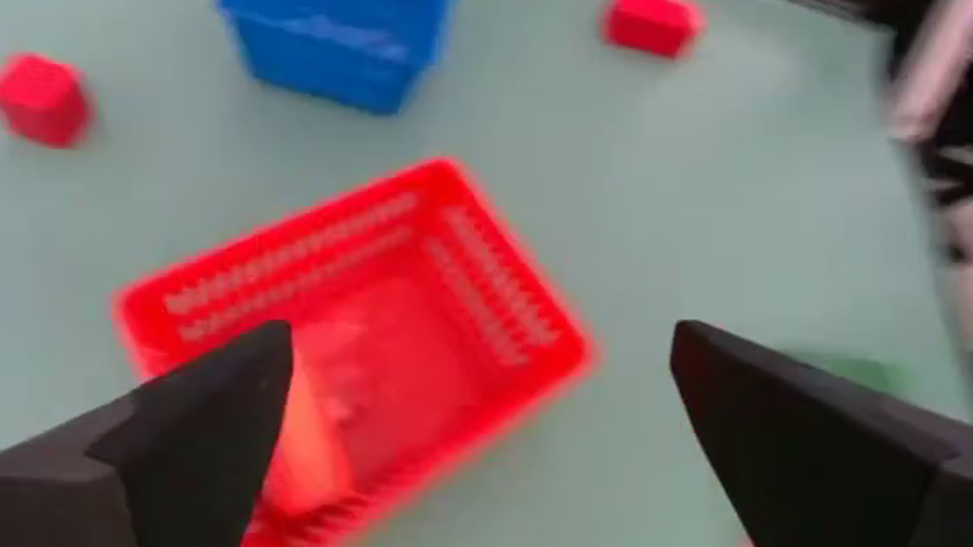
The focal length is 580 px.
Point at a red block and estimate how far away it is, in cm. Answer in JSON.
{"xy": [36, 91], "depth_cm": 26.2}
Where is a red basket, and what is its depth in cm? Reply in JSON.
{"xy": [437, 336], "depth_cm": 27.9}
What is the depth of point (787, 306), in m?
0.332
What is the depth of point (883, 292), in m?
0.351
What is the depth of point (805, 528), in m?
0.073
